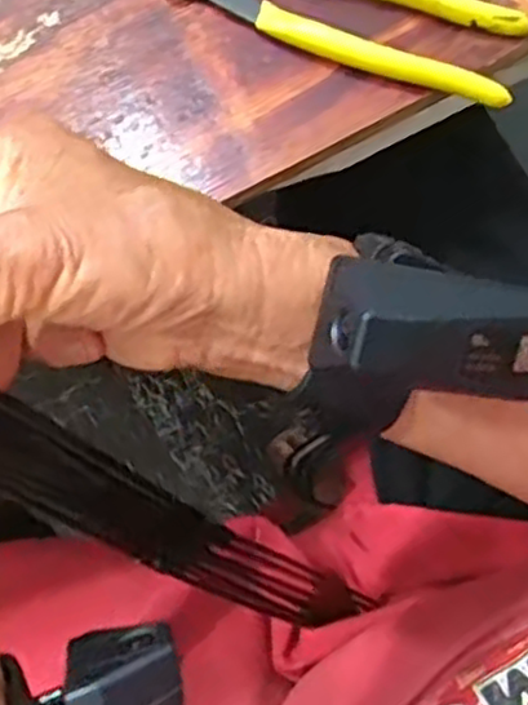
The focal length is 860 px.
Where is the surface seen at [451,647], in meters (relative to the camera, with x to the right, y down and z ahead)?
(0.086, 0.133, 0.404)

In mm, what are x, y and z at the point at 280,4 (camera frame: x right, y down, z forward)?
(8, -159, 379)

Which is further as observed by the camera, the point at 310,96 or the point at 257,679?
the point at 257,679

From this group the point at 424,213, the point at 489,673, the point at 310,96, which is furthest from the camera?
the point at 424,213

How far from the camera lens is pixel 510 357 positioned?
242 millimetres

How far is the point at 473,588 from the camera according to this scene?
1.472 feet

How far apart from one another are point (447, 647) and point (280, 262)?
0.760 ft

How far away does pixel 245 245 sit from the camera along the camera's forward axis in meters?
0.255

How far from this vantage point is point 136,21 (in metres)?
0.382

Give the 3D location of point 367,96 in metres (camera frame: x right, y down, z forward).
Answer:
(0.046, -0.114, 0.372)

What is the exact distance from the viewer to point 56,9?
1.262 ft

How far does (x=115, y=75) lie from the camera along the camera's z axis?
1.245ft

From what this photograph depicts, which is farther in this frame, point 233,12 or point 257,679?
point 257,679

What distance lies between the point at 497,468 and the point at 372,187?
0.386m

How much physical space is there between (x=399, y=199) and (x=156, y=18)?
30.5 cm

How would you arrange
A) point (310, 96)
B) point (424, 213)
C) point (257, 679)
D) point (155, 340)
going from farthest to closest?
1. point (424, 213)
2. point (257, 679)
3. point (310, 96)
4. point (155, 340)

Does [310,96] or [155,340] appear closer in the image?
[155,340]

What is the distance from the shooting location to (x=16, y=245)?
0.761 feet

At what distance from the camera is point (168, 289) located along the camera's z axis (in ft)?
0.807

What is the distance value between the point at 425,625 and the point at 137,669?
0.228m

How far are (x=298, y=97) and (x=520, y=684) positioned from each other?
0.251 m

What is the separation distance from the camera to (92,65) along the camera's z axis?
1.246 ft
